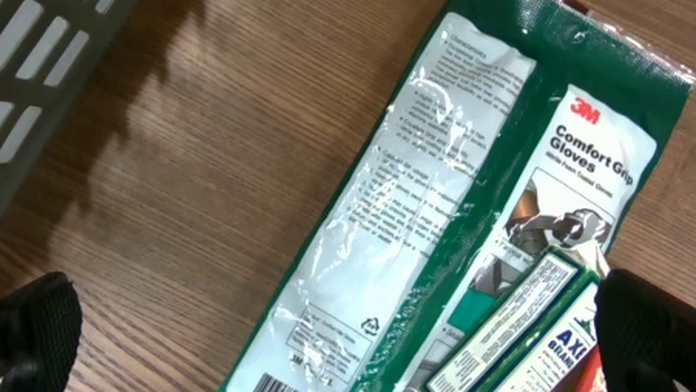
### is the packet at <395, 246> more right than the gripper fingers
yes

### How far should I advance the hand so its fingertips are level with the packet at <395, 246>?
approx. 114 mm

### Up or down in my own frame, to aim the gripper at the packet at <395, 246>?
down

